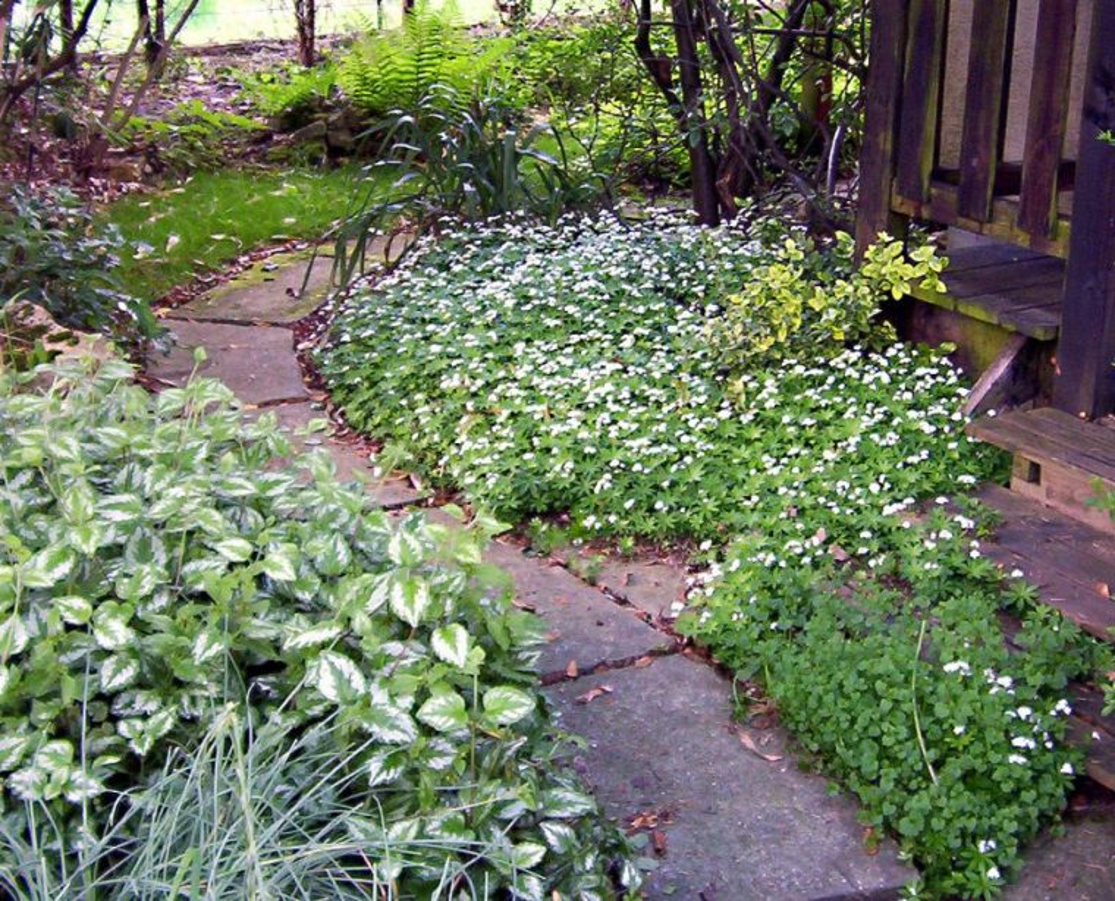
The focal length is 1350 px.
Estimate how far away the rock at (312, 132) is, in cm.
977.3
